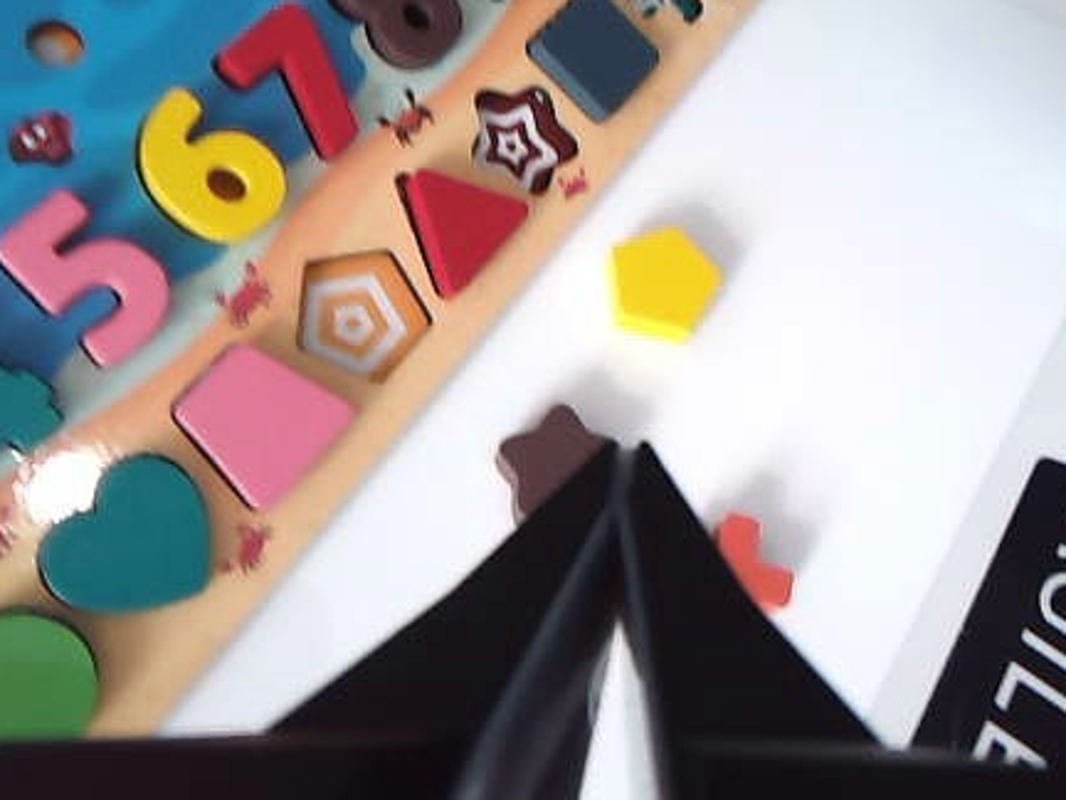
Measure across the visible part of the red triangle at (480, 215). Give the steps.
Real size ~ 3.2 cm
Endpoints: (420, 239), (521, 200)
Size in pixels = sqrt((521 - 420)**2 + (239 - 200)**2) = 108 px
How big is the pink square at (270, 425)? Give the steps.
Real size ~ 3.4 cm
Endpoints: (211, 366), (311, 465)
Size in pixels = sqrt((311 - 211)**2 + (465 - 366)**2) = 141 px
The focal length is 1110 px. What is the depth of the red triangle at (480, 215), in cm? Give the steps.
Distance = focal length * real size / size in pixels = 1110 * 3.2 / 108 = 32.9 cm
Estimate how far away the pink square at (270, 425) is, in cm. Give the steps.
Distance = focal length * real size / size in pixels = 1110 * 3.4 / 141 = 26.8 cm
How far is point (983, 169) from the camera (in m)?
0.404
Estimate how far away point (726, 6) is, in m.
0.389
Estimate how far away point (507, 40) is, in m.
0.342
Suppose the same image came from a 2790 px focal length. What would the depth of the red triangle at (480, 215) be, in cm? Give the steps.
Distance = focal length * real size / size in pixels = 2790 * 3.2 / 108 = 82.7 cm
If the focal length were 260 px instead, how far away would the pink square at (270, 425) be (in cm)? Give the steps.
Distance = focal length * real size / size in pixels = 260 * 3.4 / 141 = 6.3 cm
